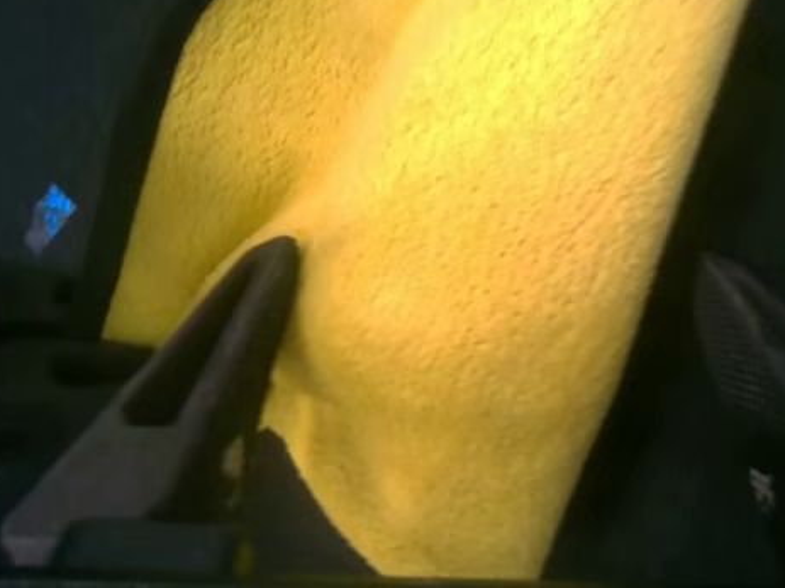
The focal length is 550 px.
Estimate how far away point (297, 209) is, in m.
0.128
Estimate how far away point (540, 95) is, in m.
0.104
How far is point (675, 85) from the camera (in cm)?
10.1
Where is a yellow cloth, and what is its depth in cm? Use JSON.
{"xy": [439, 124], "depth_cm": 10.9}
